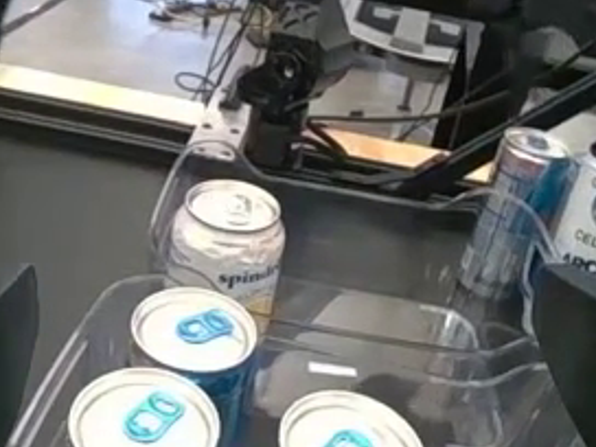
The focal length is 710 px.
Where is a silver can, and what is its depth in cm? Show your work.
Location: (224, 231)
Edge pixels: (171, 239), (279, 260)
Size in pixels = sqrt((279 - 171)^2 + (260 - 239)^2) = 110 px
Real size: about 6.2 cm
Depth = focal length * real size / size in pixels = 710 * 6.2 / 110 = 40.0 cm
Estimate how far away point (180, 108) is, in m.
0.85
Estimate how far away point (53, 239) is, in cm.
58.6
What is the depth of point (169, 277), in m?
0.40
